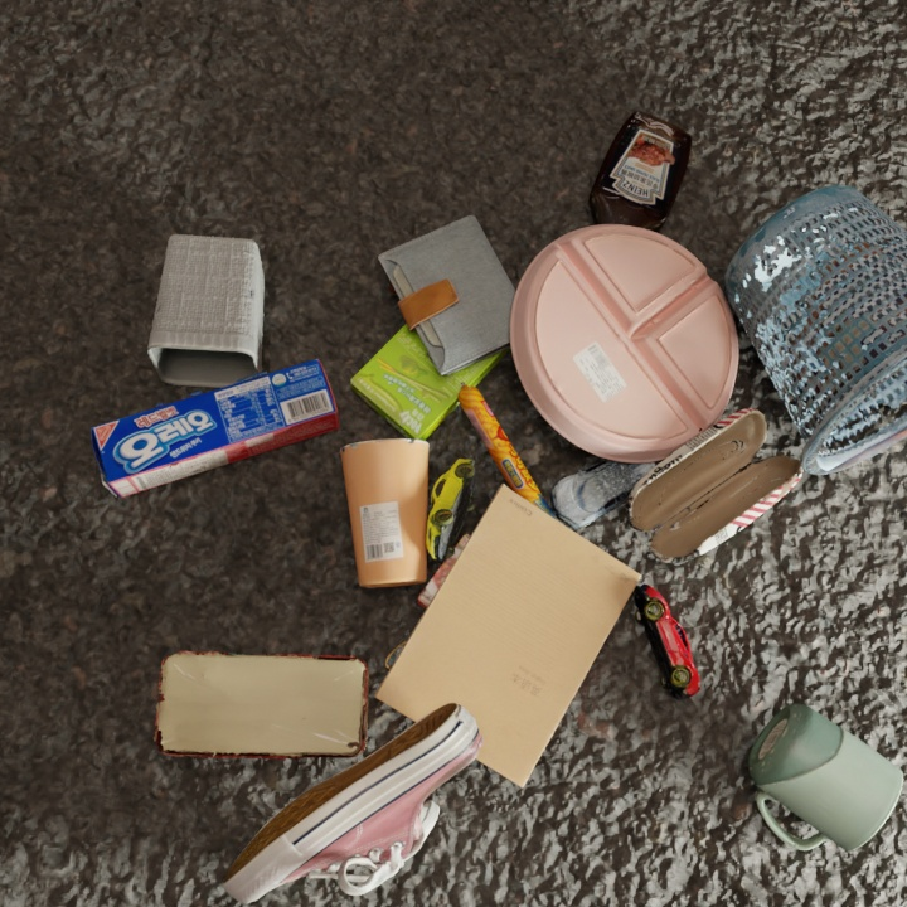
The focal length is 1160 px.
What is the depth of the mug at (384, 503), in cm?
100.9
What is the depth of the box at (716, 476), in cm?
104.5
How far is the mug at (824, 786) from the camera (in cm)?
98.9
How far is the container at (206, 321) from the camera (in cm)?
103.2
